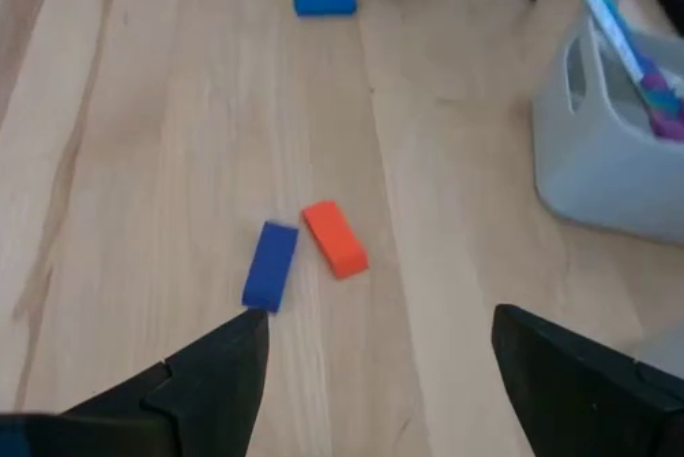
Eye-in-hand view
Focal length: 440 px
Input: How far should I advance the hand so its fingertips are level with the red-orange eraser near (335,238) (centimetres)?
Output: Looks like 14.0 centimetres.
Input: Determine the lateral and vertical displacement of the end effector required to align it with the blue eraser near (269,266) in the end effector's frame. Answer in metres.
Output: The sideways and vertical offset from the gripper's axis to the blue eraser near (269,266) is 0.048 metres left and 0.037 metres down.
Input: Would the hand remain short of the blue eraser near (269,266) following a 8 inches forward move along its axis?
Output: Nope.
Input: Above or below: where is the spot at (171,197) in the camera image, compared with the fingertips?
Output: The spot at (171,197) appears above the fingertips in the camera image.
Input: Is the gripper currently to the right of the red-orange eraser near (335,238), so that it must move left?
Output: Yep.
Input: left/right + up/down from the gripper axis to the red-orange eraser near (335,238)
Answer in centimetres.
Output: It's 1.2 centimetres left and 2.7 centimetres down in the gripper's frame.
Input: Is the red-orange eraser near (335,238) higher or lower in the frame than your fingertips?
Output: In the frame, the red-orange eraser near (335,238) appears higher than the fingertips.
